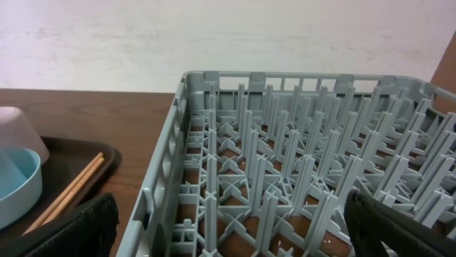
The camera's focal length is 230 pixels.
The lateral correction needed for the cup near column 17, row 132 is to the left.
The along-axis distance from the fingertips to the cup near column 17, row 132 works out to 21 cm.
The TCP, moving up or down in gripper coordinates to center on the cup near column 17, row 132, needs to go 6 cm down.
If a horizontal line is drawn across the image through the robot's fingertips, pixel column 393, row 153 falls above it.
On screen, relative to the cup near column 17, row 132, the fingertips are lower.
